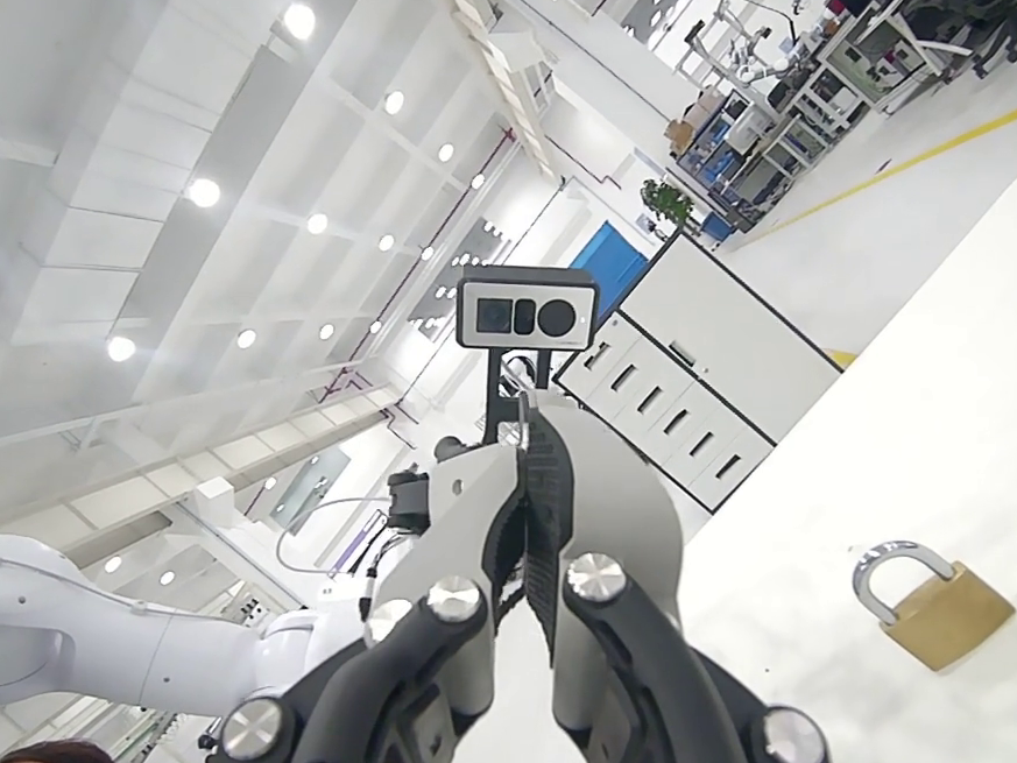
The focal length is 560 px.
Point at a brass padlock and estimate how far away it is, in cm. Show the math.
Location: (954, 613)
Edge pixels: (893, 638), (955, 563)
Span in the image = sqrt((955 - 893)^2 + (638 - 563)^2) = 97 px
Physical span: about 4.3 cm
Distance = focal length * physical span / span in the image = 560 * 4.3 / 97 = 24.8 cm
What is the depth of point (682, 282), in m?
2.096
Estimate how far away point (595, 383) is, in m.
2.271
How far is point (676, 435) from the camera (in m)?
2.273
